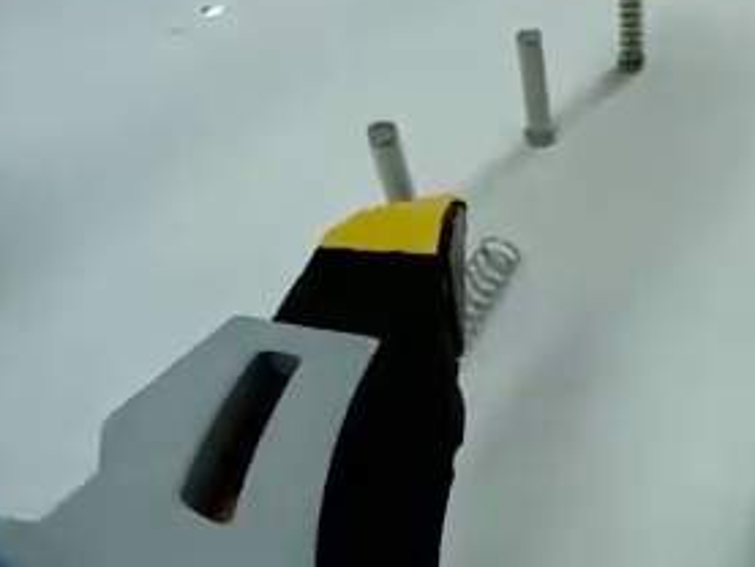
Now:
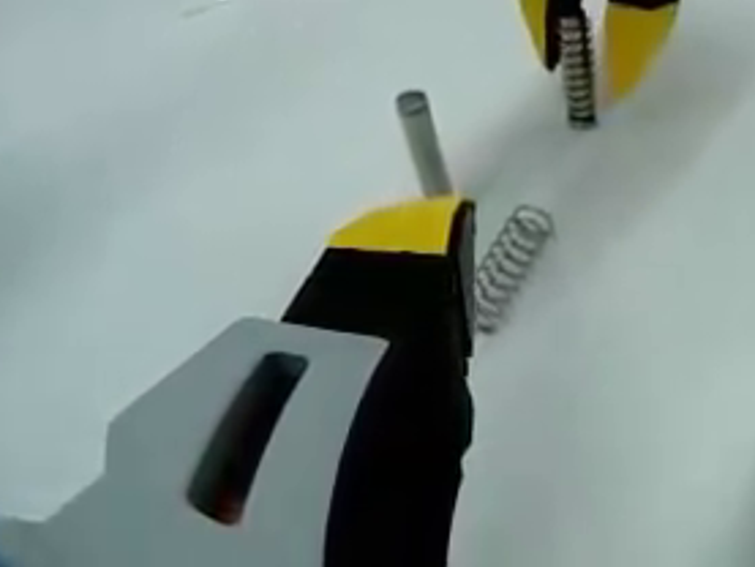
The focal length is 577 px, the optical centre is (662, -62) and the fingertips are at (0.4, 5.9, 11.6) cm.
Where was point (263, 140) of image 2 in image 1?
[245, 160]
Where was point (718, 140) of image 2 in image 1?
[696, 161]
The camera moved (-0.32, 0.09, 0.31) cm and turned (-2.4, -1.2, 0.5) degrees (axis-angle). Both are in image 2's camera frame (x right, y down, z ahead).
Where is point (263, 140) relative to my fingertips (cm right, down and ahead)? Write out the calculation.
Match in image 1: (245, 160)
Lens distortion: too large to triangulate
Depth ≈ 22.7 cm
Right of the camera ≈ -20.2 cm
Down from the camera ≈ 10.2 cm
Offset = (right, down, depth) − fingertips = (-20.2, 10.2, 22.7) − (0.4, 5.9, 11.6) = (-20.6, 4.3, 11.1) cm
Between the fingers? no
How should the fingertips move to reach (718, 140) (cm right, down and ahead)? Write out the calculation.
Match in image 1: (696, 161)
Lens distortion: small
Without the rotation = (696, 161) rotated by (2.4, 1.2, -0.5) degrees = (709, 134)
Parallax in x = 709 − 718 = -9 px, too small to triangulate
Depth ≈ 24.5 cm
Right of the camera ≈ 2.5 cm
Down from the camera ≈ 9.0 cm
Offset = (right, down, depth) − fingertips = (2.5, 9.0, 24.5) − (0.4, 5.9, 11.6) = (2.1, 3.1, 12.9) cm
Between the fingers? no
